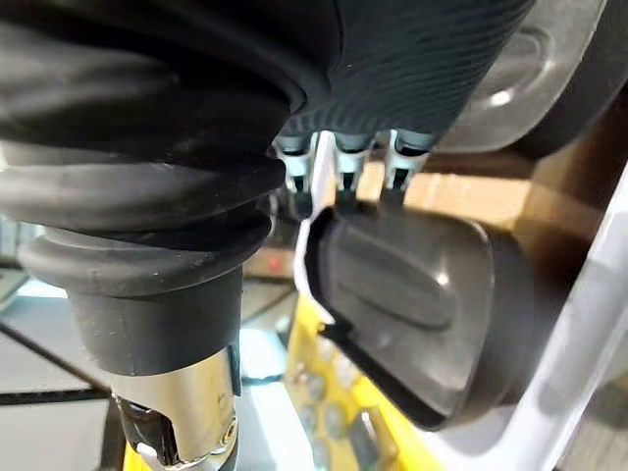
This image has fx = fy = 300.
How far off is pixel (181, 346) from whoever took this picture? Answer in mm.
About 68 mm.

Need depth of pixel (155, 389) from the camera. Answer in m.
About 0.071 m.

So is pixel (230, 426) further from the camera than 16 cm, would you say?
Nope.

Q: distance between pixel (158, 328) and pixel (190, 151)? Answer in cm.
About 3.8 cm.

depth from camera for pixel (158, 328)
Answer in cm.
About 6.4 cm.

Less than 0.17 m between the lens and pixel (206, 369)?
Yep.

